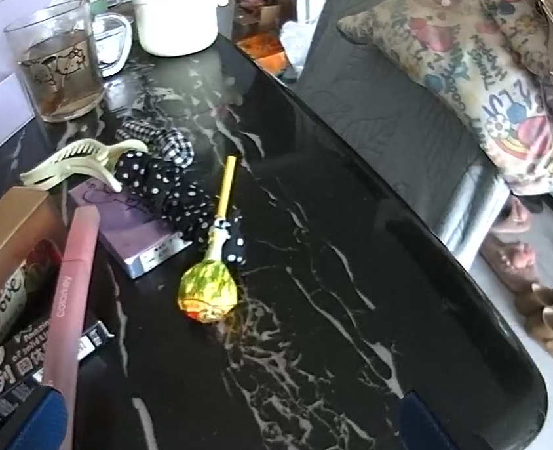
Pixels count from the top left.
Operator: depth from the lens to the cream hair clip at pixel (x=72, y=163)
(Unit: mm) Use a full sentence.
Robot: In camera coordinates, the cream hair clip at pixel (x=72, y=163) has a depth of 254mm.
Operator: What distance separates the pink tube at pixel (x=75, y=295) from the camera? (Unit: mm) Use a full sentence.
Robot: From where the picture was taken, the pink tube at pixel (x=75, y=295) is about 163mm away.
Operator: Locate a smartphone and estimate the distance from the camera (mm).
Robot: This image doesn't seem to have a smartphone in it.
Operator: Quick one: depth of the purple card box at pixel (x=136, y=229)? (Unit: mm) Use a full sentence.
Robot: From the viewpoint of this photo, the purple card box at pixel (x=136, y=229) is 214mm away.
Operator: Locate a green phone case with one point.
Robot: This image doesn't seem to have a green phone case in it.
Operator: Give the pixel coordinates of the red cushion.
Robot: I can't see the red cushion here.
